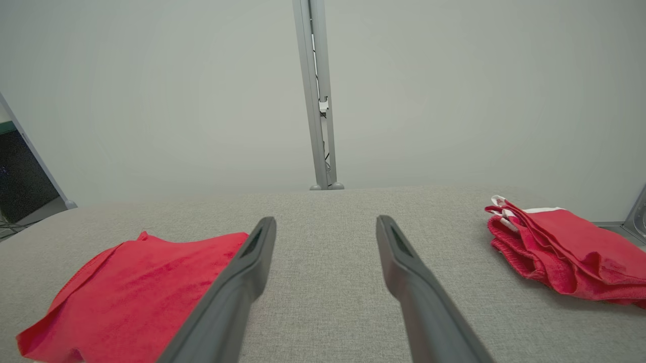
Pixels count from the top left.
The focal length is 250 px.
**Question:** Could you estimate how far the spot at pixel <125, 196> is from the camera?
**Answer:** 91.3 centimetres

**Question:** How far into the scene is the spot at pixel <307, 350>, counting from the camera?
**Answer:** 22.1 centimetres

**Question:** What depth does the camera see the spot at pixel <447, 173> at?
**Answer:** 75.6 centimetres

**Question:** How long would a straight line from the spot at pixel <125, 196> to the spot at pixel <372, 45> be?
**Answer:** 97.9 centimetres

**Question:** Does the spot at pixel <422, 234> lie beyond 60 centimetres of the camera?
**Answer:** no

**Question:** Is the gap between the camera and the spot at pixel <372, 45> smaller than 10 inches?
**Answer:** no

